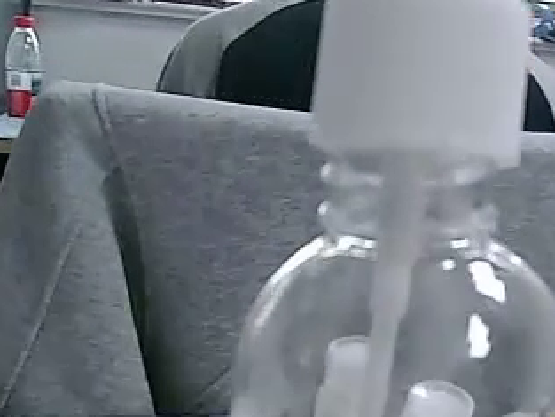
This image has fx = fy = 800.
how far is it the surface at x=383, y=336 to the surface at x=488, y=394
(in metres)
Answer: 0.014 m
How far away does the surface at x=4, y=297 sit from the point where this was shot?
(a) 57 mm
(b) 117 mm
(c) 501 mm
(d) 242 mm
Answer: (c)
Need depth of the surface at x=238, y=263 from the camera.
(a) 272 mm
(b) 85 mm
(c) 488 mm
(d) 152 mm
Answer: (c)
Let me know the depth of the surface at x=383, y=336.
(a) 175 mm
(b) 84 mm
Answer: (b)
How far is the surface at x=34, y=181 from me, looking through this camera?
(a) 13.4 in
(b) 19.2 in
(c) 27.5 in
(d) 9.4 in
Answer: (b)
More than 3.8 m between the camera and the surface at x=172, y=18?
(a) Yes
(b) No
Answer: (b)
